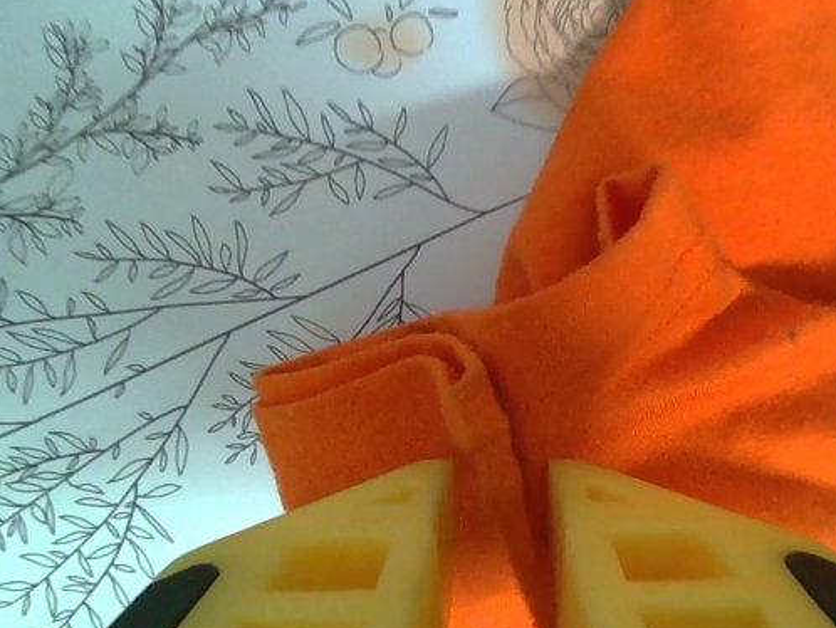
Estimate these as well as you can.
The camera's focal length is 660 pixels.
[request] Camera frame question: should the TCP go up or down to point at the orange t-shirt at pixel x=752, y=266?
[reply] Up
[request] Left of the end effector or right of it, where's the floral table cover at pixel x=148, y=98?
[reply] Left
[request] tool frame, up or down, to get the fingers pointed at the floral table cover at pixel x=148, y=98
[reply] Up
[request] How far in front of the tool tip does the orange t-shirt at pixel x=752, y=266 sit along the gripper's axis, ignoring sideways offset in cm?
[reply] Around 4.1 cm
